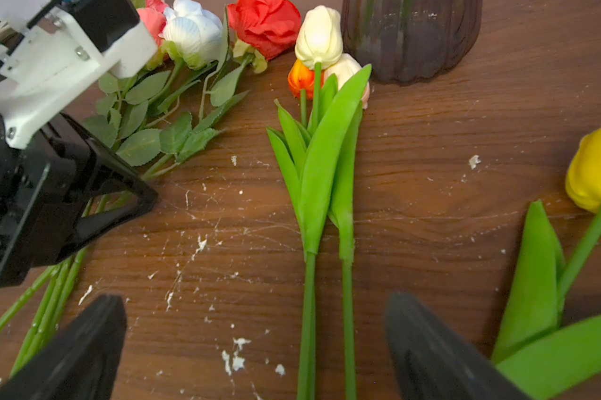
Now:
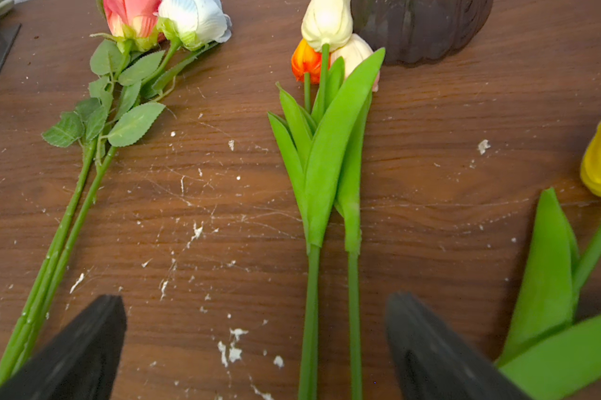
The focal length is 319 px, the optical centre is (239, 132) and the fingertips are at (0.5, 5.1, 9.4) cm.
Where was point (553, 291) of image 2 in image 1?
[540, 298]
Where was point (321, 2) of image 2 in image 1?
[312, 24]
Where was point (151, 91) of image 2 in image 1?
[158, 110]
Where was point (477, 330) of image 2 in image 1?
[469, 337]
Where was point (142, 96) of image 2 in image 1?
[149, 115]
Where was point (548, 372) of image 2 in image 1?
[535, 375]
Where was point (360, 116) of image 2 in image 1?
[350, 129]
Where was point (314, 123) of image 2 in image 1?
[309, 137]
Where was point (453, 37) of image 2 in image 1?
[444, 56]
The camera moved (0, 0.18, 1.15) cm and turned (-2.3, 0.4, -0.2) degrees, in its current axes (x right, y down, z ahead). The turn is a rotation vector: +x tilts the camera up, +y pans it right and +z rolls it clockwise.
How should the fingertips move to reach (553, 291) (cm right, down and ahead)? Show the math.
Match in image 1: (540, 298)
Lens distortion: small
With the camera's turn undone = (540, 298) rotated by (2.3, -0.4, 0.2) degrees = (529, 282)
Disparity in x = 529 − 553 = -24 px
Pixels from centre = 529 − 239 = 290 px
Depth = (focal length × move right − pixels from centre × move ahead) / disparity = (319 × 0 − 290 × 1.15) / (-24) = (0 − 333.5) / (-24) = -333.5 / (-24) = 13.9 cm
Right of the camera ≈ 13.7 cm
Down from the camera ≈ 6.5 cm
Offset = (right, down, depth) − fingertips = (13.7, 6.5, 13.9) − (0.5, 5.1, 9.4) = (13.2, 1.4, 4.5) cm
Would the fingertips close on that exact spot? no
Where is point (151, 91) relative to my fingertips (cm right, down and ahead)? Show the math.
Match in image 1: (158, 110)
Lens distortion: small
With the camera's turn undone = (158, 110) rotated by (2.3, -0.4, 0.2) degrees = (155, 97)
Disparity in y = 97 − 91 = 6 px, too small to triangulate
Depth ≈ 32.0 cm
Right of the camera ≈ -8.8 cm
Down from the camera ≈ -3.9 cm
Offset = (right, down, depth) − fingertips = (-8.8, -3.9, 32.0) − (0.5, 5.1, 9.4) = (-9.3, -9.0, 22.6) cm
Would the fingertips close on that exact spot? no
